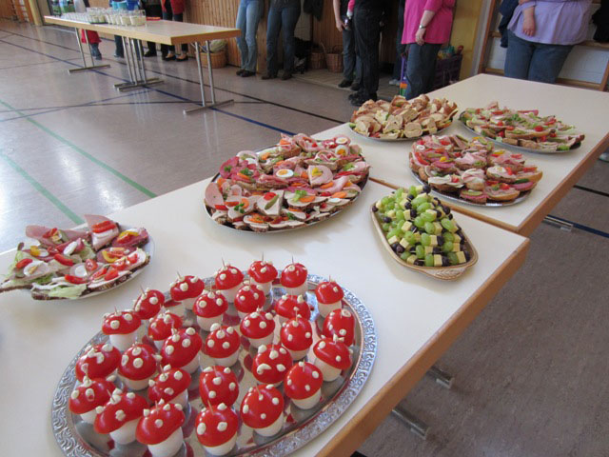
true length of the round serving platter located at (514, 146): 0.4 m
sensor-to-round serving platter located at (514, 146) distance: 2.0 m
